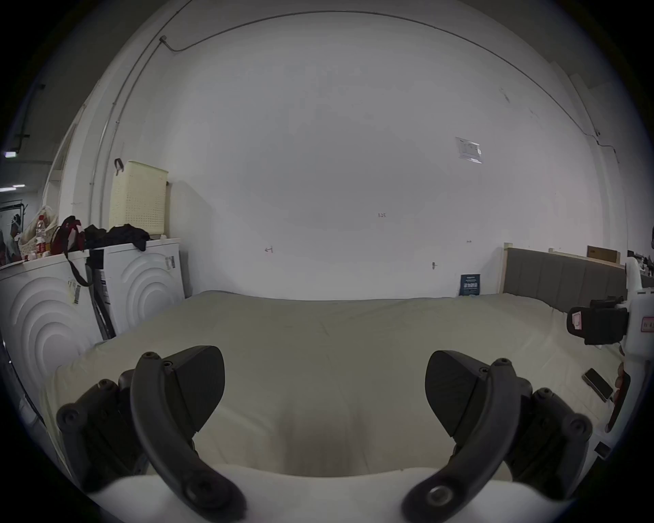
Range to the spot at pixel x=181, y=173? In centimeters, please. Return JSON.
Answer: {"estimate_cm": 104.5}
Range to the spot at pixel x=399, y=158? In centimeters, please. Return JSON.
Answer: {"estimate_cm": 98.4}
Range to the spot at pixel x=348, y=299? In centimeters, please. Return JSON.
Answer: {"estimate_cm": 110.7}
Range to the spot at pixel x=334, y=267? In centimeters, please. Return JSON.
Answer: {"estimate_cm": 108.7}
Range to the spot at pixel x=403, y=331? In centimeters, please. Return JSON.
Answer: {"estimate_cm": 65.0}
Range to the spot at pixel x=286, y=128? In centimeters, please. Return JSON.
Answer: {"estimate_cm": 98.4}
